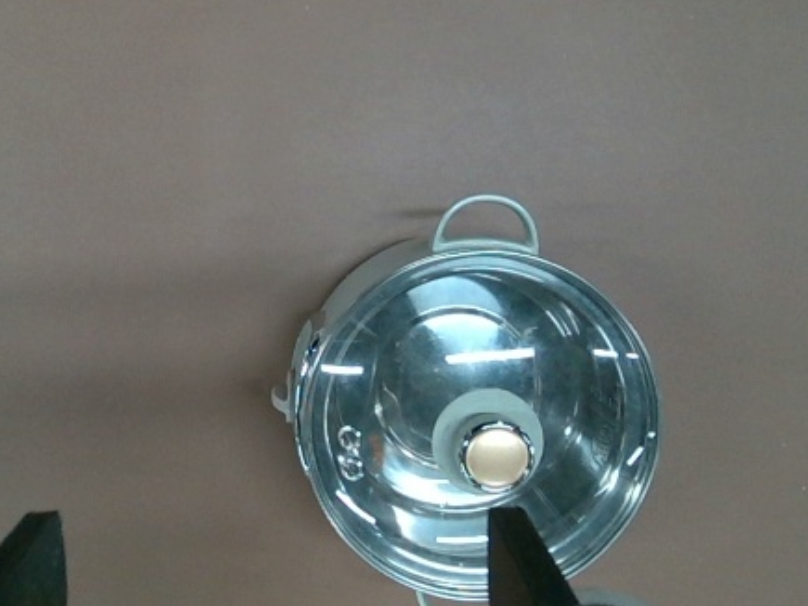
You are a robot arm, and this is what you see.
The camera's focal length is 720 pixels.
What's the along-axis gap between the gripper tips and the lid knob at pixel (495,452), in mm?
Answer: 252
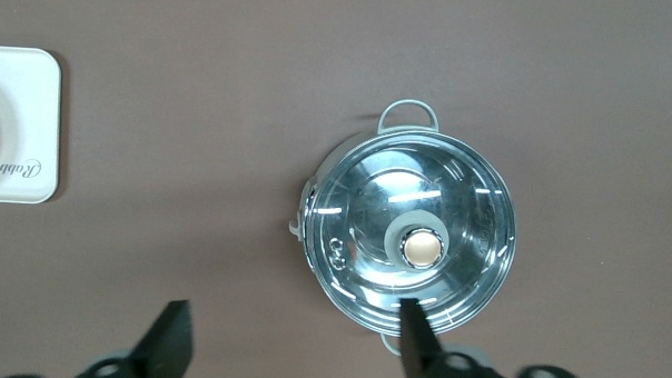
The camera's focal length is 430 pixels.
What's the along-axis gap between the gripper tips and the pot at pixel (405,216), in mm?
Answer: 295
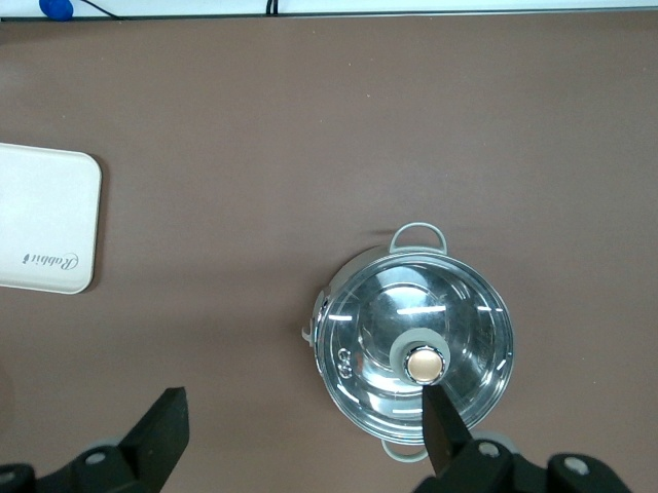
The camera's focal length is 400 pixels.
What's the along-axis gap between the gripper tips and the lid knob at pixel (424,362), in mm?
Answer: 256
